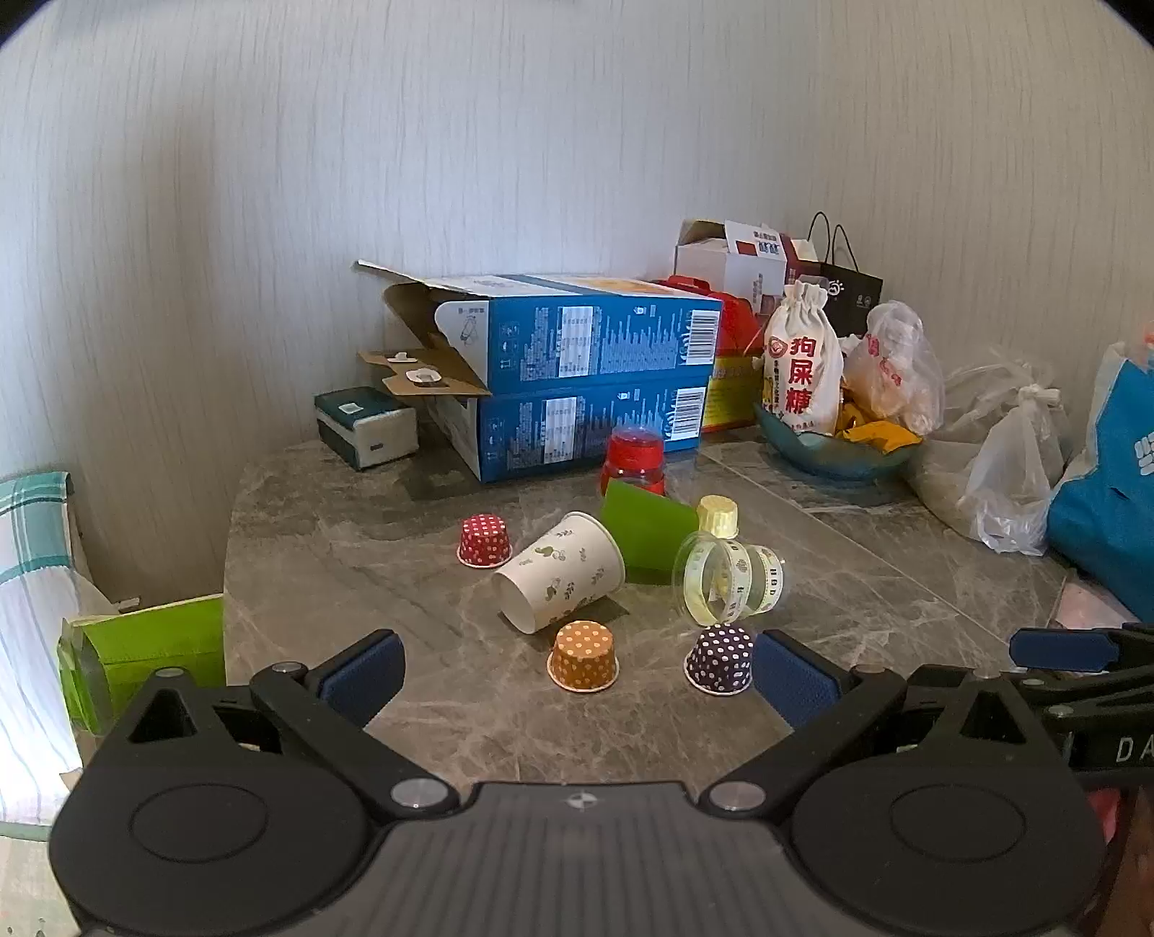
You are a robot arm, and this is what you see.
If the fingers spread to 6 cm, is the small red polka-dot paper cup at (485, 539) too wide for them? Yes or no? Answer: no
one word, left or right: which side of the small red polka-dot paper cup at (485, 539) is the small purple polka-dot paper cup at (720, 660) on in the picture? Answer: right
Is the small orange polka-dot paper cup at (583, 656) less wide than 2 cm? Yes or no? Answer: no
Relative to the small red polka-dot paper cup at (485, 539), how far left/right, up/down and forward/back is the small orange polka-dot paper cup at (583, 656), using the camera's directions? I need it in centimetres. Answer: right by 7.7 cm, down by 6.6 cm, back by 11.3 cm
